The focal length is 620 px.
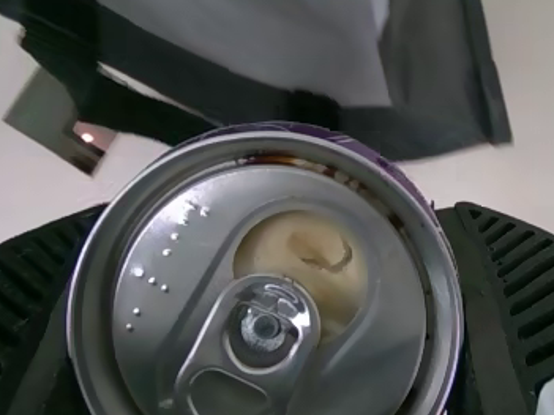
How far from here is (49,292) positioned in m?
0.096

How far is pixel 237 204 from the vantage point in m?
0.087

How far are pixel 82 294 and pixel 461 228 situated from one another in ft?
0.202

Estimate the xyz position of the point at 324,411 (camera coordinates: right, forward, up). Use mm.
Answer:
(7, 86, -28)

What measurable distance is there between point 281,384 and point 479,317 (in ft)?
0.093

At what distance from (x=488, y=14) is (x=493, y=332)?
1.036 feet

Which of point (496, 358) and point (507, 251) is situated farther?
point (507, 251)

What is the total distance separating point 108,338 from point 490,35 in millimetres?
325

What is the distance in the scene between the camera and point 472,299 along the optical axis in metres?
0.088

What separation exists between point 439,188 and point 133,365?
0.285 meters

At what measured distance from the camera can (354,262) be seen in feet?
0.283

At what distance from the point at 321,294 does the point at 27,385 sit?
3.9 cm

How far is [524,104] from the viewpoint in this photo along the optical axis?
34.5 cm

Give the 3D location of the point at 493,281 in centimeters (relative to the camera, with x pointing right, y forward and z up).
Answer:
(3.2, 9.1, -1.1)

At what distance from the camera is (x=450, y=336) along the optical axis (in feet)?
0.277

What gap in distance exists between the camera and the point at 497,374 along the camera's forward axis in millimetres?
75

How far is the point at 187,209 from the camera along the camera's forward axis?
88mm

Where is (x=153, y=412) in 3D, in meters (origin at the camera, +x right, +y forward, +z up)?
(-0.017, 0.088, -0.028)

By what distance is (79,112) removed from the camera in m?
0.386
